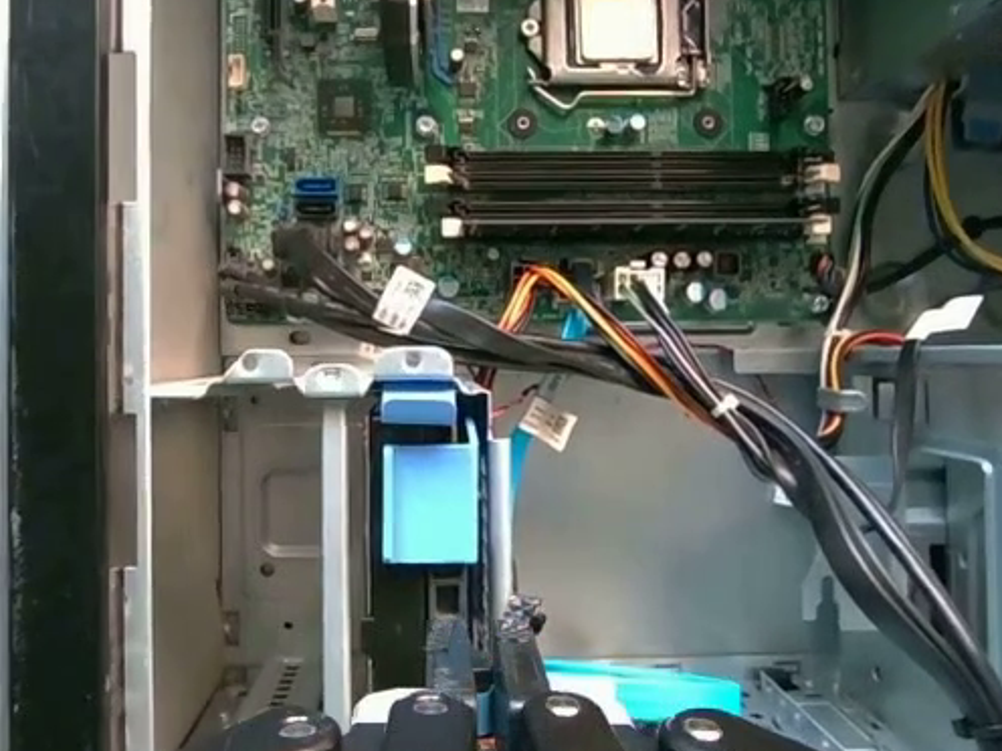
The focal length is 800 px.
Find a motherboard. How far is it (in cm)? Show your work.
Pixel: (510, 55)
Endpoints: (225, 86), (829, 86)
Size in the image = 829 - 225 = 604 px
Actual size ≈ 24.2 cm
Distance from the camera = focal length × actual size / size in the image = 800 × 24.2 / 604 = 32.1 cm
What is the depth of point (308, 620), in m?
0.325
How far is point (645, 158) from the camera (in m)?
0.311
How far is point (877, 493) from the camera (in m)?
0.266
